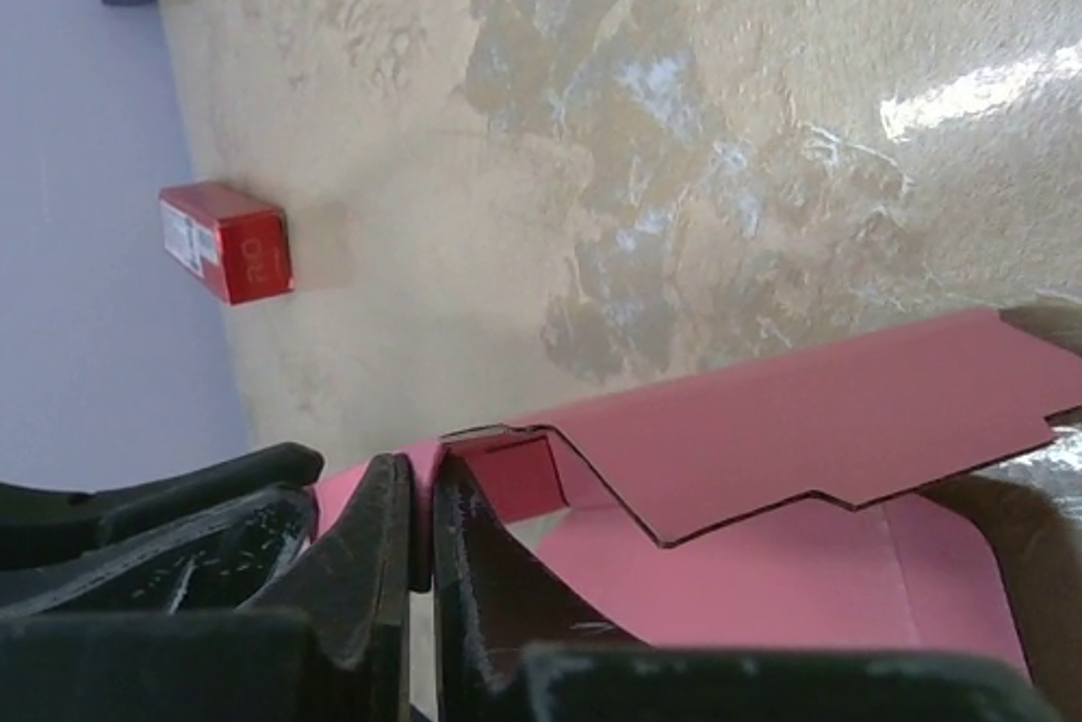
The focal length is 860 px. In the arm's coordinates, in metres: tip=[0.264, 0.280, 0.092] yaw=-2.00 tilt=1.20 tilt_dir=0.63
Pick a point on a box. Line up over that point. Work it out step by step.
Box: at (226, 233)
Going straight down, the gripper lands at: (772, 396)
Error right in the picture ~ -0.348 m
Error up in the picture ~ -0.039 m, after correcting for the viewing angle (in raw pixels, the point is above the landing spot)
Picture right, in the arm's axes = (cos(yaw), sin(yaw)) = (cos(-2.00), sin(-2.00)) = (-0.416, -0.909)
Picture up, in the arm's axes = (-sin(yaw), cos(yaw)) = (0.909, -0.416)
Move = error right * picture right + error up * picture up = -0.348 * (-0.416, -0.909) + (-0.039) * (0.909, -0.416) = (0.109, 0.333) m
New position = tip + move = (0.264, 0.280) + (0.109, 0.333) = (0.373, 0.613) m
Length of the move = sqrt(0.109**2 + 0.333**2) = 0.350 m
Lined up already (within 0.02 m)? 0.350 >= 0.02, so no
